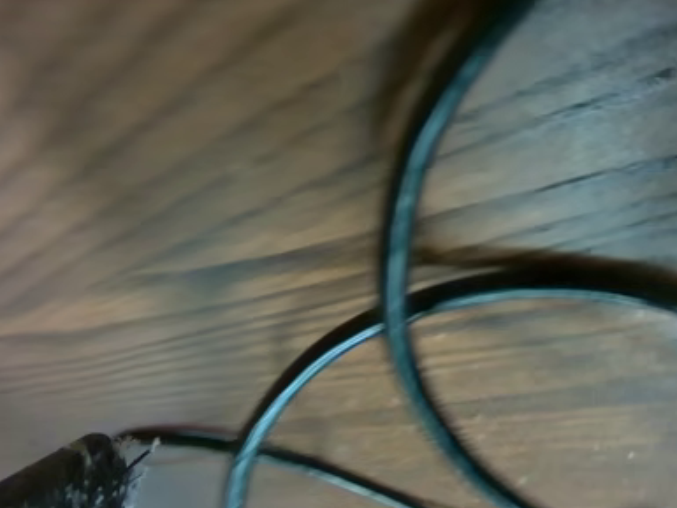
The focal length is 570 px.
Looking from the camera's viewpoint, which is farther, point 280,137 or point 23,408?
point 23,408

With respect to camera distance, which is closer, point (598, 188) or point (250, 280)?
point (598, 188)

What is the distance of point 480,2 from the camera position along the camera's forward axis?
0.064m

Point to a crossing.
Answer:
[396,322]

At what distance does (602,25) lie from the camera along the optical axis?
0.062 metres

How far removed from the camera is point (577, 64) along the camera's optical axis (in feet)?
0.218

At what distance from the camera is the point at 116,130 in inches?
3.78

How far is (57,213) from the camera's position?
11.9 cm

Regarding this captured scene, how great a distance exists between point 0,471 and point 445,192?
336mm

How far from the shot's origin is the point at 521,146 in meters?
0.078

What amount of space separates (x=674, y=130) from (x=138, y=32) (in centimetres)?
7.2

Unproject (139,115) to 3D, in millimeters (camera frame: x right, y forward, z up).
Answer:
(-30, 92, 21)

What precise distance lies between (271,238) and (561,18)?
0.064m

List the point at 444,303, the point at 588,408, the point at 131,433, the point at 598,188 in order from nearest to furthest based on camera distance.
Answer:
the point at 598,188, the point at 444,303, the point at 588,408, the point at 131,433

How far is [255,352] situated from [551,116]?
0.327 ft

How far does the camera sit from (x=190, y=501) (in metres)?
0.302

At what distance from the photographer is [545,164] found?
3.14 inches

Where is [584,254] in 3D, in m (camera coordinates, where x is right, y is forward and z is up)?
(0.042, 0.092, 0.000)
